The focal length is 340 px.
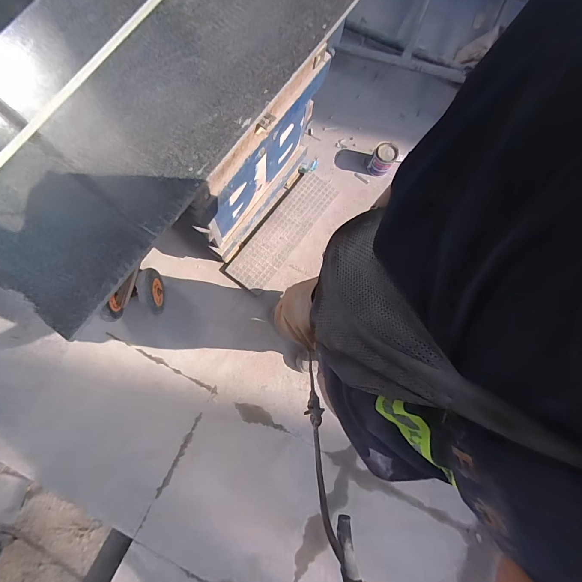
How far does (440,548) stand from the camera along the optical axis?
1295 millimetres

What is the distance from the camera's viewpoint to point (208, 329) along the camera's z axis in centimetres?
132.7

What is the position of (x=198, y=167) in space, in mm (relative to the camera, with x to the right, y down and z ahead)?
(-200, -266, 704)

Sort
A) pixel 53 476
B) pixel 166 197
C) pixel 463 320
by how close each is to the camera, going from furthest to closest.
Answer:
1. pixel 53 476
2. pixel 166 197
3. pixel 463 320

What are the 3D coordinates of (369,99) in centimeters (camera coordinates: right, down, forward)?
(35.3, -86.8, 152.0)

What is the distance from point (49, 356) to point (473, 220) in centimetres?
150.4

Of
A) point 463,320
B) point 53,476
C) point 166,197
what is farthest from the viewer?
point 53,476

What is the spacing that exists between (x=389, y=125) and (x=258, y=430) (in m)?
1.436

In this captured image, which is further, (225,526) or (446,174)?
(225,526)

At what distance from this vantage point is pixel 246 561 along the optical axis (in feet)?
4.057

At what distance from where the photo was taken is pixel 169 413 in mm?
1286

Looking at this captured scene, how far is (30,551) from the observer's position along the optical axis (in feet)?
4.010

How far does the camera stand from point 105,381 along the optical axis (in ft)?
4.100

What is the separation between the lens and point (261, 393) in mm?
1337

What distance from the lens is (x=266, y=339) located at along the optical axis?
1.358 m

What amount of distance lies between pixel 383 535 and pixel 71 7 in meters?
1.849

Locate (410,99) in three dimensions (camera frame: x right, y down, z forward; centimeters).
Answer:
(51.9, -84.0, 147.8)

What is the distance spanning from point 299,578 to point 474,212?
1496 mm

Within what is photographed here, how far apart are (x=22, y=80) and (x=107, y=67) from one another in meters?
0.198

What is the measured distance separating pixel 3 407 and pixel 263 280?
1095 millimetres

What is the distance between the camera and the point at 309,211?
1425mm

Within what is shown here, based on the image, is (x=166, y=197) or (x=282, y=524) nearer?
(x=166, y=197)

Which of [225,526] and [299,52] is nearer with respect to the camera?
[299,52]
